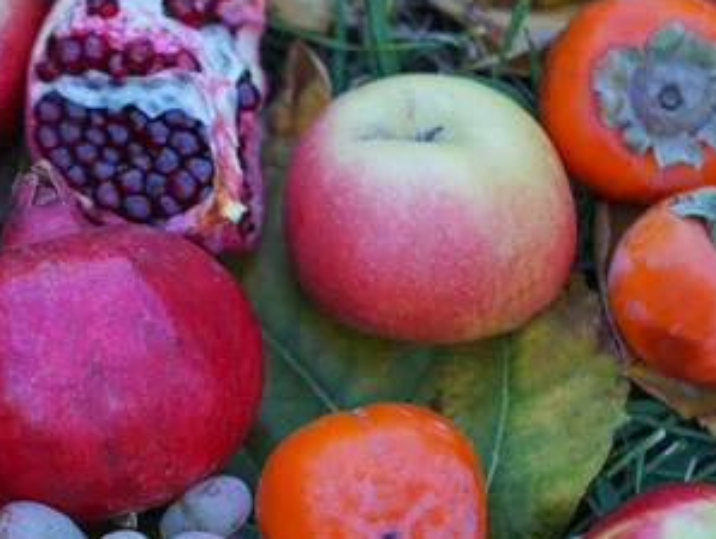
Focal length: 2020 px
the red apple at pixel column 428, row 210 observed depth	49.2 cm.
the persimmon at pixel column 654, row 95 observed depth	52.2 cm.
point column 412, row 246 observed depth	49.4 cm.
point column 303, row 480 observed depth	46.2 cm.
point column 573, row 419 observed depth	51.1 cm.
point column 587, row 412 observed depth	51.2 cm.
